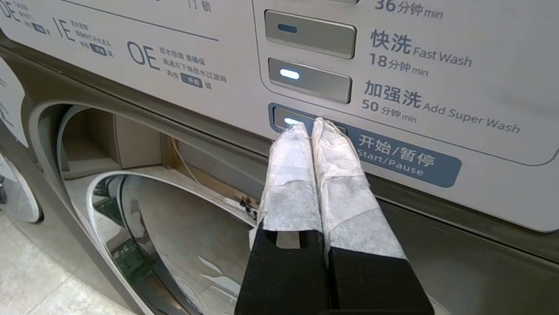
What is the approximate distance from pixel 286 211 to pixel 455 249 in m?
0.084

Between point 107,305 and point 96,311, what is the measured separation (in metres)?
0.031

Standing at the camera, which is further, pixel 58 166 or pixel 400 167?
pixel 58 166

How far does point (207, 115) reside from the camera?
158mm

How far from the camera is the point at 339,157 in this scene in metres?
0.105

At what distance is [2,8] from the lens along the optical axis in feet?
0.650

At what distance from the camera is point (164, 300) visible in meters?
0.563

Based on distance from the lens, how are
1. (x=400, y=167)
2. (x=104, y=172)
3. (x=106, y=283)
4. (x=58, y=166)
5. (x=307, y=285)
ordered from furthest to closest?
(x=106, y=283), (x=58, y=166), (x=104, y=172), (x=400, y=167), (x=307, y=285)

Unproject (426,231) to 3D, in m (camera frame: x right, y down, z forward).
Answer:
(0.056, 0.028, 0.140)

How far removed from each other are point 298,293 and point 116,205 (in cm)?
40.5

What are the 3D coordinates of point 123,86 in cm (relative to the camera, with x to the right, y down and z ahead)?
(-7.9, -3.6, 18.4)

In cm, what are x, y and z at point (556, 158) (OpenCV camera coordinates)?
(7.2, 0.0, 9.5)

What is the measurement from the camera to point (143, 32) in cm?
14.3

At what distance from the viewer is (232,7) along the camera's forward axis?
0.113 meters

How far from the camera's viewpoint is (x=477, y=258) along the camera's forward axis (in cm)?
13.5

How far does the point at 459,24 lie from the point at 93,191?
384 millimetres

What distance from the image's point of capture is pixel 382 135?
0.118 metres

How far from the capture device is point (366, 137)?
4.79 inches

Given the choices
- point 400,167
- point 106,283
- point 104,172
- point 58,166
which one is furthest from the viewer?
point 106,283

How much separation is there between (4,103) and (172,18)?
30.5cm

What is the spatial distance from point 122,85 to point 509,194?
0.173 m

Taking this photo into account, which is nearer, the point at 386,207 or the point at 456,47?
the point at 456,47

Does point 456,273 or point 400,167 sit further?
point 456,273
